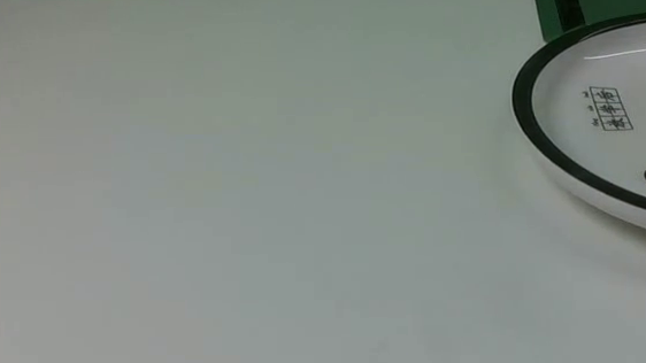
**Question:** Would you say the worktop at (110, 264) sits under 90 cm away from the camera?
**Answer:** Yes

**Question:** what depth is the spot at pixel (376, 308) at
**Answer:** ~35.5 cm

**Question:** Please determine how far apart the spot at pixel (563, 198) and the worktop at (110, 264) are.
**Answer:** ~17.6 cm

**Question:** How much distance separates the camera from the spot at pixel (563, 198)?
**Answer:** ~40.6 cm

**Question:** Who's closer to the camera, the spot at pixel (625, 82) or the spot at pixel (141, 242)?
**Answer:** The spot at pixel (141, 242)

**Question:** Which is farther away in this picture, the spot at pixel (200, 342) or the spot at pixel (184, 205)?
**Answer:** The spot at pixel (184, 205)

